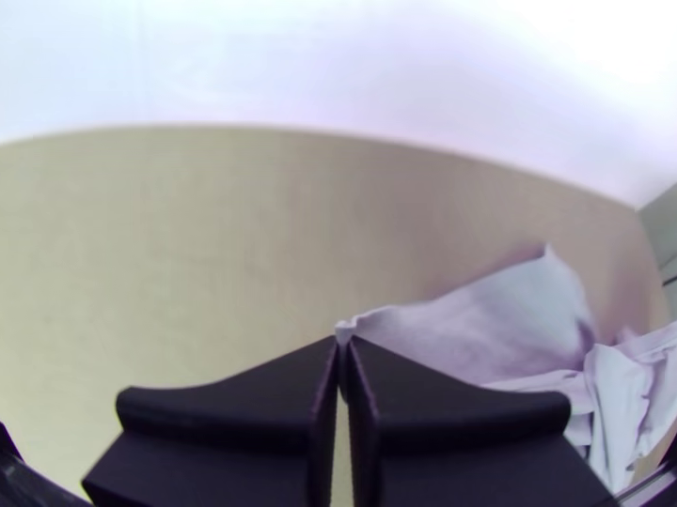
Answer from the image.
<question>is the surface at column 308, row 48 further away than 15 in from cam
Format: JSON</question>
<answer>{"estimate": false}</answer>
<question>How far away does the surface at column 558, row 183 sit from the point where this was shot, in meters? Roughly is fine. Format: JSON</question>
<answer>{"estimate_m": 0.43}</answer>
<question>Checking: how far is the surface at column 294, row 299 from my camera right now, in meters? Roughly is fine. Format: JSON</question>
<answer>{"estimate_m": 0.24}</answer>
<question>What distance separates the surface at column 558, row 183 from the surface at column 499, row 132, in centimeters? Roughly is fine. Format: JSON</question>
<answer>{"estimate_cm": 18}</answer>
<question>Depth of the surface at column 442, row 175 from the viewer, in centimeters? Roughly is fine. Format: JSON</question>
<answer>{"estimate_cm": 34}</answer>
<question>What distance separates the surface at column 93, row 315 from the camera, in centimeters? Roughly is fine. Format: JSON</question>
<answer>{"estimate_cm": 19}</answer>
